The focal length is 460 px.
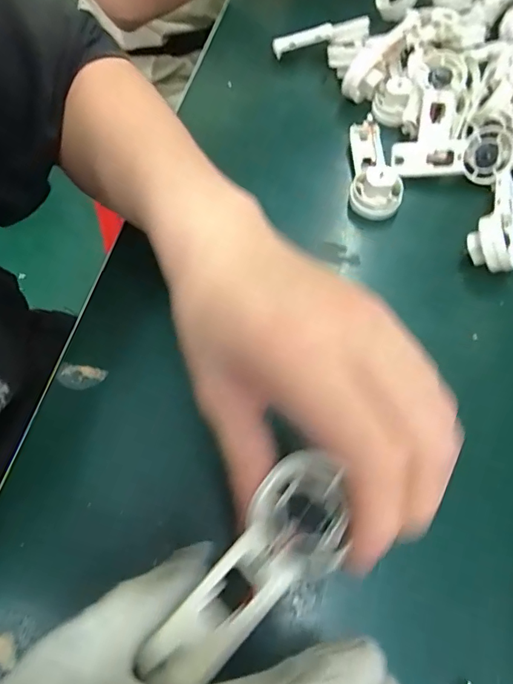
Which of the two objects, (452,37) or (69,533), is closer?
(69,533)

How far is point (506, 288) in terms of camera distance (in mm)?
323

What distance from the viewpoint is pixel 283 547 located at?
163mm

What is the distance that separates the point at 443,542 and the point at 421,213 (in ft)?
0.811

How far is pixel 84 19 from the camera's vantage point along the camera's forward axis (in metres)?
0.301

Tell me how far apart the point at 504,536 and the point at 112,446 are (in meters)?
0.230

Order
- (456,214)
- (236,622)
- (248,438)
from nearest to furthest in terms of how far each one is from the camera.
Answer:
(236,622)
(248,438)
(456,214)

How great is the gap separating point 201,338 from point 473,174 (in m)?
0.307

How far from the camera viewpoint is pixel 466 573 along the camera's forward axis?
24.2 cm

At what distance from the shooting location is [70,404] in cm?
28.7

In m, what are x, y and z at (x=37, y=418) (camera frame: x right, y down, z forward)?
(-0.136, 0.047, 0.285)

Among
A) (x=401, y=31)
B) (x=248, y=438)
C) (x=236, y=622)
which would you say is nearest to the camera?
(x=236, y=622)

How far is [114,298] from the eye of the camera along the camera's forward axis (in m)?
0.308

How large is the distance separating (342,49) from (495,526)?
16.30 inches

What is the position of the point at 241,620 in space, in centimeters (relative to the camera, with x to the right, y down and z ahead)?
(-0.5, 9.3, 15.2)

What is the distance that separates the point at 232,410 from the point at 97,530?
0.480ft

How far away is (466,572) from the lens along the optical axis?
9.54 inches

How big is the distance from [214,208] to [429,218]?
8.96 inches

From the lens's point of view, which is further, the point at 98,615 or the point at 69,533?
the point at 69,533

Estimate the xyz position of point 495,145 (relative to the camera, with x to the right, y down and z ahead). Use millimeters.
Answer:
(185, -152, 362)

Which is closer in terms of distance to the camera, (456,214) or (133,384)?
(133,384)

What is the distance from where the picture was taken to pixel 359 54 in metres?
0.422

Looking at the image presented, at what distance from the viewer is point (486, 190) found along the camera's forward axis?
0.371m
